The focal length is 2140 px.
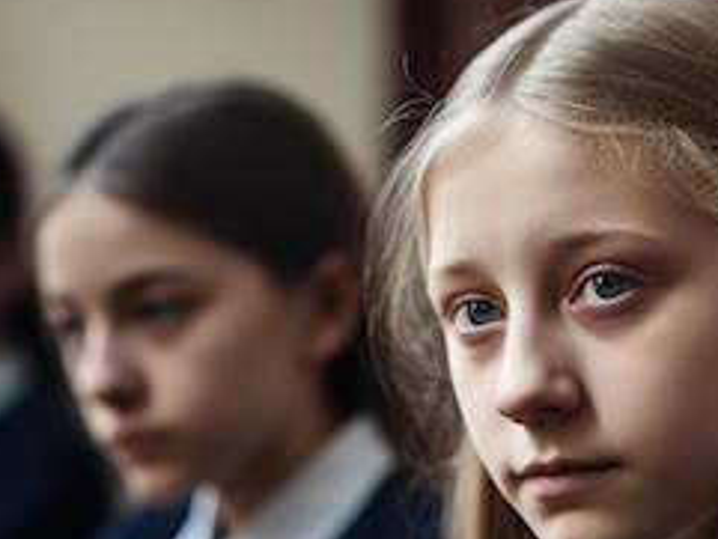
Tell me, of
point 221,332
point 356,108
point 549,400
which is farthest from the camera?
point 356,108

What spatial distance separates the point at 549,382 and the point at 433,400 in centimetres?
27

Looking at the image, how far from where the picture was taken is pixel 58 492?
7.20 ft

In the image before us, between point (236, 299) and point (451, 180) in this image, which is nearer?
point (451, 180)

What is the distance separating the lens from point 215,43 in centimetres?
326

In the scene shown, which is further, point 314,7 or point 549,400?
point 314,7

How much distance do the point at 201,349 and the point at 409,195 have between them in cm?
38

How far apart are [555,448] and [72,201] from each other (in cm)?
65

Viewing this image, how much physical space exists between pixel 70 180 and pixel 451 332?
59 centimetres

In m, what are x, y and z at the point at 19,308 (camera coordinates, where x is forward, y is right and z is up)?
(2.43, -0.37, -0.04)

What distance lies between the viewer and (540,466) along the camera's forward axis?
3.34 ft

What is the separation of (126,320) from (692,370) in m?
0.61

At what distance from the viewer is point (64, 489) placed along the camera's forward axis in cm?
220

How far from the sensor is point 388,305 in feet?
4.18

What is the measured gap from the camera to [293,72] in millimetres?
3252

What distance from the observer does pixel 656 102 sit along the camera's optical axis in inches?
41.4

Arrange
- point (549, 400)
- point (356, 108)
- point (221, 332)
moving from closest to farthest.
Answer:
point (549, 400), point (221, 332), point (356, 108)

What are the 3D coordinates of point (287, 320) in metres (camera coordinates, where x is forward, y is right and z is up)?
(1.56, -0.05, -0.04)

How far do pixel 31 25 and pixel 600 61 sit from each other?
7.47ft

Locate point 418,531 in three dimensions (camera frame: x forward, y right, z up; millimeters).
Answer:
(1393, 38, -171)

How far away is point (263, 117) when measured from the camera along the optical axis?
1.60m

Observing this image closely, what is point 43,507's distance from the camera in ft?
7.14

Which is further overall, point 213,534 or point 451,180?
point 213,534
